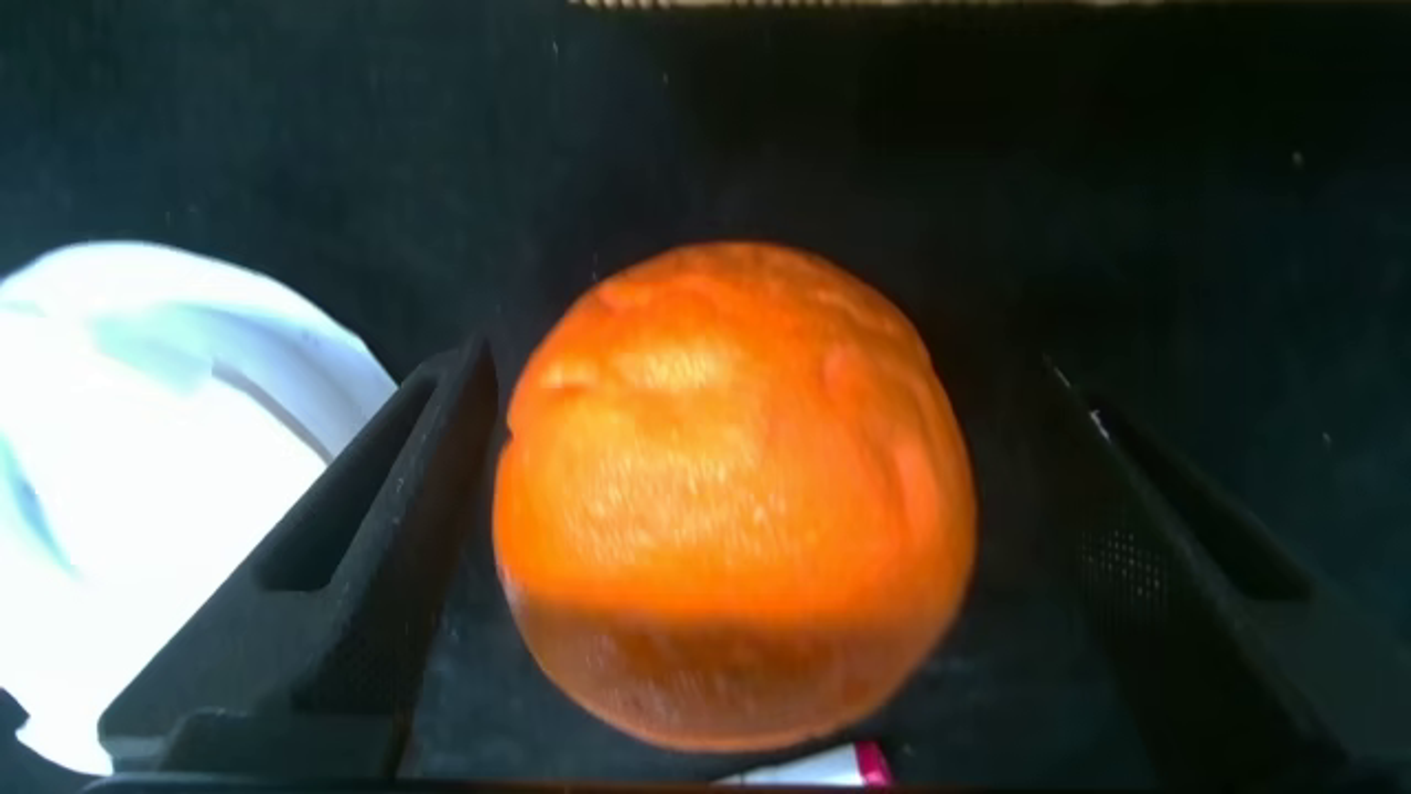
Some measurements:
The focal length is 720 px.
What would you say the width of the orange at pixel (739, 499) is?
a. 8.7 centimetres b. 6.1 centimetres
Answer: b.
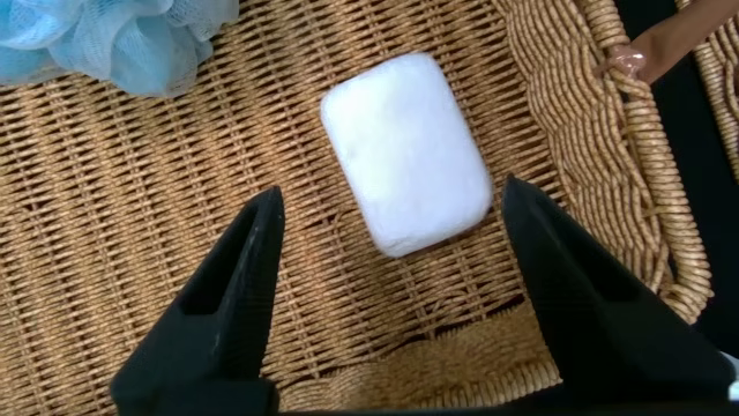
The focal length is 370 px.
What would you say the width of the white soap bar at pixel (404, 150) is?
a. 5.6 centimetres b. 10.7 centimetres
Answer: a.
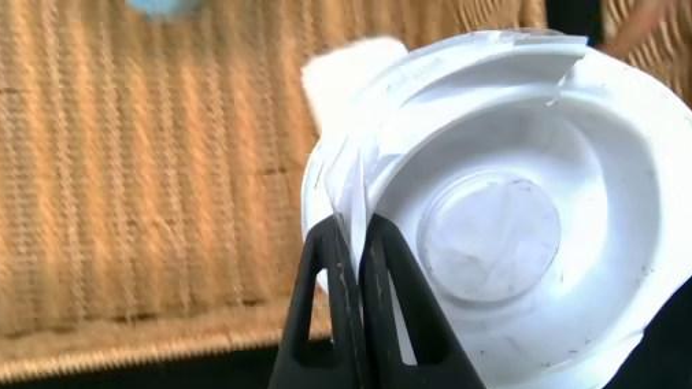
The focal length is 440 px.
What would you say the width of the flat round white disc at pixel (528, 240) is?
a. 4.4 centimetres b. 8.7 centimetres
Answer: a.
